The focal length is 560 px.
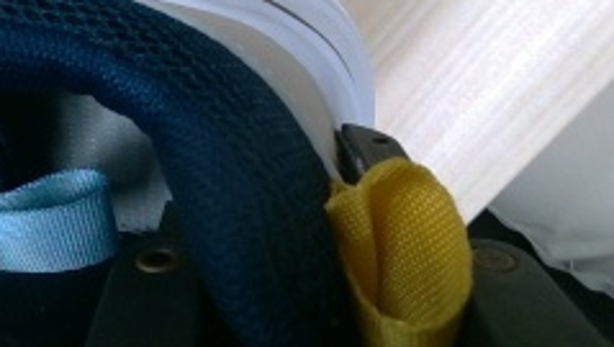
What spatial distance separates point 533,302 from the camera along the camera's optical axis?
7.1cm

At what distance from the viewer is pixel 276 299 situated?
69mm

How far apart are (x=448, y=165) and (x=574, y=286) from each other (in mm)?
295

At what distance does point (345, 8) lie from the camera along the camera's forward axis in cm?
20.9

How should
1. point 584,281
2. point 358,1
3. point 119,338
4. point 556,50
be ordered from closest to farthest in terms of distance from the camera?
point 119,338, point 358,1, point 556,50, point 584,281

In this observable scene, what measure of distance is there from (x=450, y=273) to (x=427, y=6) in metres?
0.164

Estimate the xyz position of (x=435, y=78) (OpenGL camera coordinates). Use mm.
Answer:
(50, 38, -227)

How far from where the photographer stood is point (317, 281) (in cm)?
7.2

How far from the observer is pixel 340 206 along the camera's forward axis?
3.03 inches

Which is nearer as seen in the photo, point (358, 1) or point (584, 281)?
point (358, 1)

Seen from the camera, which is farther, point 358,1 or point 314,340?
point 358,1

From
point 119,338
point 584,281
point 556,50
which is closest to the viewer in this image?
point 119,338

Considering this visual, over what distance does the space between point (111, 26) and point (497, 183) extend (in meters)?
0.212

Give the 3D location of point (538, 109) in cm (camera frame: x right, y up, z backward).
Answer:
(9.4, 2.7, -24.0)

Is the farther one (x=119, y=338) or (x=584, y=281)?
(x=584, y=281)

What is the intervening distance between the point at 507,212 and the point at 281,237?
13.99 inches

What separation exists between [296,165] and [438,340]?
28mm

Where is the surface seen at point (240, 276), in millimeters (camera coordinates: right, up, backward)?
(-8, -12, -68)

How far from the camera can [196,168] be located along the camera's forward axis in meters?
0.070

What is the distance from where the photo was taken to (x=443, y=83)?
0.749ft

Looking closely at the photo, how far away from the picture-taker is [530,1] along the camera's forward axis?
221 mm

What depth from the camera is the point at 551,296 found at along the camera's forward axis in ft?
0.237
